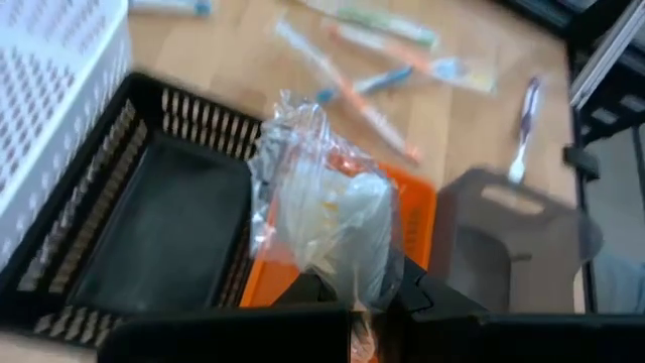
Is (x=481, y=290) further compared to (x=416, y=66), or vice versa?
(x=416, y=66)

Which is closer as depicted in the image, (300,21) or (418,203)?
(418,203)

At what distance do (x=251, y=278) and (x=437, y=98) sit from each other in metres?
0.280

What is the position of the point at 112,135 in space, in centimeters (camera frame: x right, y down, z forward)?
(-12.8, -3.0, 19.5)

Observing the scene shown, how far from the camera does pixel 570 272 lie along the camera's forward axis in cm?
26.1

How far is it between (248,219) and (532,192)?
217mm

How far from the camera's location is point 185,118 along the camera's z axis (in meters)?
0.227

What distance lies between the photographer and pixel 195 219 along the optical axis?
0.235 meters

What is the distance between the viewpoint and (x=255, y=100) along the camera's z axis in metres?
0.282

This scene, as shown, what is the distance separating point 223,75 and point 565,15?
497 mm

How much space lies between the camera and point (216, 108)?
21.5cm

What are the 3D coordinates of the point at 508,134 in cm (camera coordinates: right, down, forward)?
(21.2, -5.8, 37.5)

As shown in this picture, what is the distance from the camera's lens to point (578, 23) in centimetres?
45.3

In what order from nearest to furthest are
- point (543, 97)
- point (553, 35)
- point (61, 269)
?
point (61, 269), point (543, 97), point (553, 35)

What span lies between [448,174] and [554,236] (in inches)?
4.06

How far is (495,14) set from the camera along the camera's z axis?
440 millimetres

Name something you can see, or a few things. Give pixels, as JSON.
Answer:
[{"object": "wrapped toothbrush", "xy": [328, 211]}]

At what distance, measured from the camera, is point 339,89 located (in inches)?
12.19
